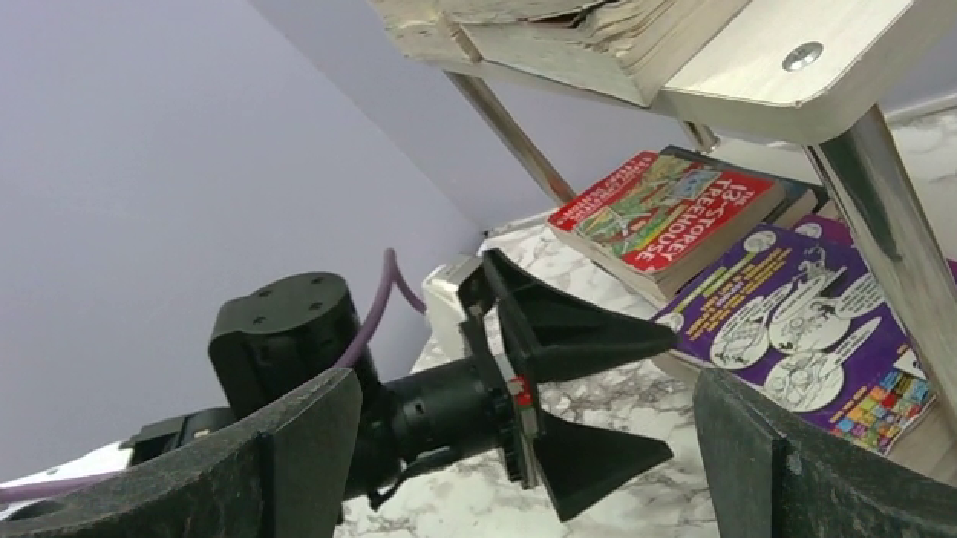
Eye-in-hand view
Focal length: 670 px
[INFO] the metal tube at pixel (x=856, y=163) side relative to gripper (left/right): right
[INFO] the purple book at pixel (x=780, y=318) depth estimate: 402 mm
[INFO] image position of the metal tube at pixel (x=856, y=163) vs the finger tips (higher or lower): higher
